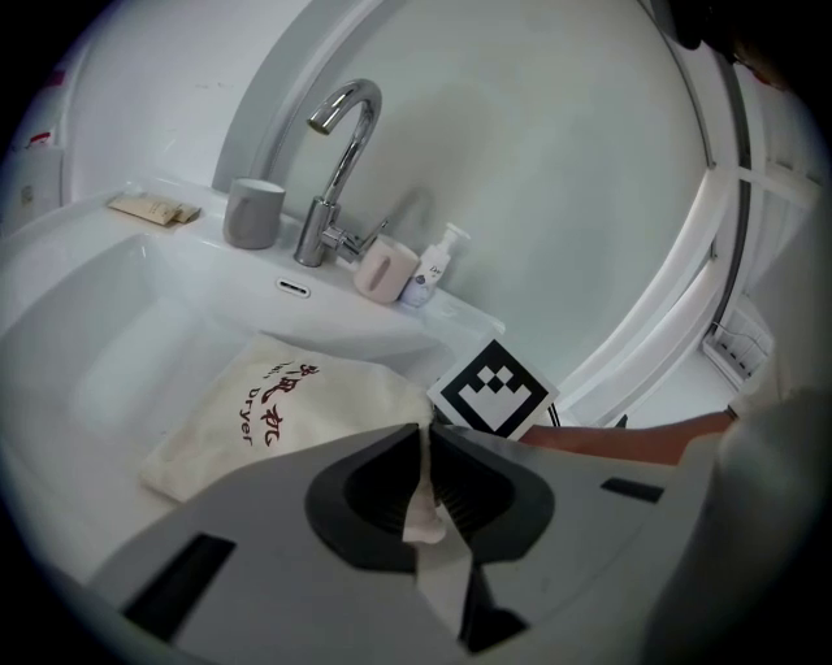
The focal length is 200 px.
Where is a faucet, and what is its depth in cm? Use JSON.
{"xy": [316, 233], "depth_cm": 26.1}
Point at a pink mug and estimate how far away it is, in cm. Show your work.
Location: (388, 272)
Endpoints: (363, 258), (406, 283)
Size in the image = √((406 - 363)² + (283 - 258)²) = 50 px
Physical size ≈ 7.8 cm
Distance from the camera = focal length · physical size / size in the image = 200 · 7.8 / 50 = 31.2 cm
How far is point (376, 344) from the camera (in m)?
0.35
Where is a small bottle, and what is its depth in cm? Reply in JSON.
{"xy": [438, 261], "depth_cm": 33.0}
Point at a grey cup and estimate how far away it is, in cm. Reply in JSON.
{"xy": [252, 213], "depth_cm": 19.5}
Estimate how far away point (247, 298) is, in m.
0.25
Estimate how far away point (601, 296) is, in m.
0.71
